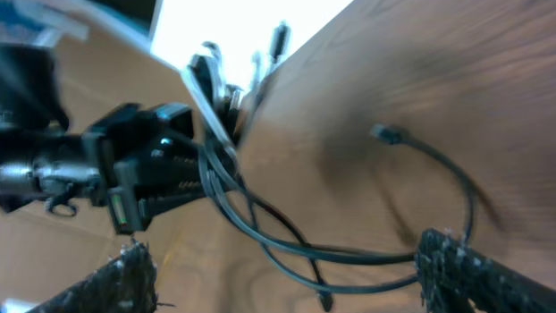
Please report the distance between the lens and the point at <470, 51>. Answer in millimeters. About 270mm
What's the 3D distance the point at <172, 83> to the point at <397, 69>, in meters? About 0.868m
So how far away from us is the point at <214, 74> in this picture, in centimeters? About 18.1cm
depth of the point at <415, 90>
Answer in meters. About 0.310m
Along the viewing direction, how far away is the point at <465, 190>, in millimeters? About 216mm
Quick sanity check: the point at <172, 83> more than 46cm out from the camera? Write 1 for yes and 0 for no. 1
